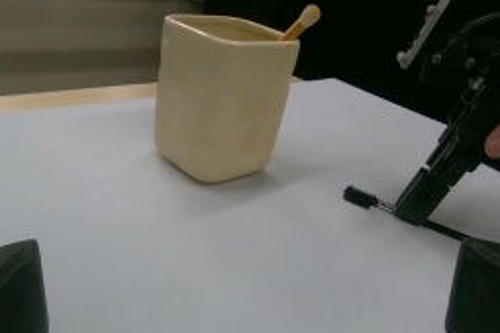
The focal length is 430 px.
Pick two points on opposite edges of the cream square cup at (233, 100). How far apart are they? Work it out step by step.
Actual size ≈ 9.7 cm
Opposite edges: (158, 93), (283, 106)
Size in the image = √((283 - 158)² + (106 - 93)²) = 126 px
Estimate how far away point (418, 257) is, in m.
0.301
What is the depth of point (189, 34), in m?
0.290
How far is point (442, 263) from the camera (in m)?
0.299
